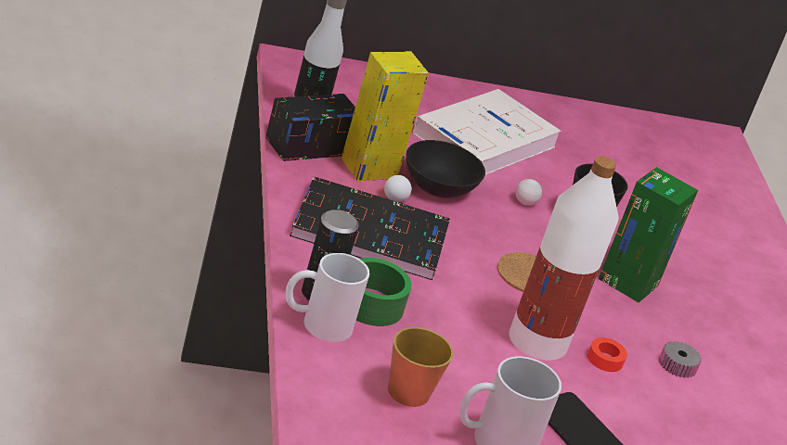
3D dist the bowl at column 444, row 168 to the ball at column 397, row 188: 0.15 metres
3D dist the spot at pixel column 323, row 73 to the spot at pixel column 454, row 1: 0.35 metres
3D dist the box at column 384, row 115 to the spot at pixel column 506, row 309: 0.36 metres
